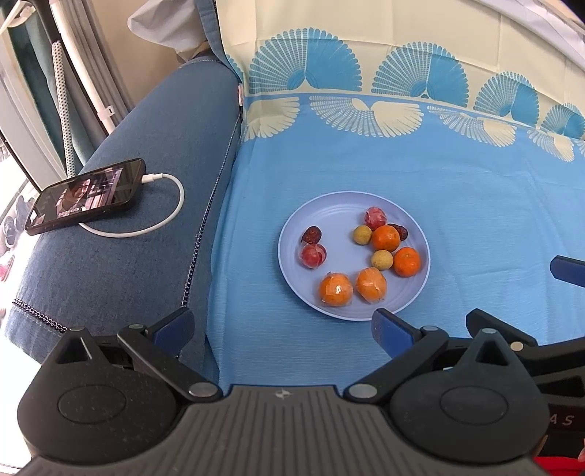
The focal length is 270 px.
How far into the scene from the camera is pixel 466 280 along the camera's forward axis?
311mm

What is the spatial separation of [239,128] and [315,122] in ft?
0.558

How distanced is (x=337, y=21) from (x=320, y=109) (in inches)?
8.92

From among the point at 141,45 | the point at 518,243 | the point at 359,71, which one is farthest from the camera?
the point at 141,45

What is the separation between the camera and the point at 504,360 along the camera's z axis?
0.063m

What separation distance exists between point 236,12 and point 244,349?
67.1 centimetres

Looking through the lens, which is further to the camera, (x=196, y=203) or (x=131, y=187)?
(x=196, y=203)

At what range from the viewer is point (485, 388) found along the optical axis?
1.95 inches

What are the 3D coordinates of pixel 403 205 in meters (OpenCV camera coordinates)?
(0.189, -0.061, 0.403)

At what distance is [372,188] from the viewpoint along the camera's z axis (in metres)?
0.432

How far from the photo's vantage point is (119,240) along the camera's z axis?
0.228 metres

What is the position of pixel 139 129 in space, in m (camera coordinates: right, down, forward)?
(-0.212, -0.167, 0.329)

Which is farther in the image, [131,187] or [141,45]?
[141,45]

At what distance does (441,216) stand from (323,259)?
0.712ft

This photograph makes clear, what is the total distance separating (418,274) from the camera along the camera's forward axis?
1.032ft

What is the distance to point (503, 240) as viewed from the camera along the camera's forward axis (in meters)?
0.336

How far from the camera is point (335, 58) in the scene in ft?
1.682

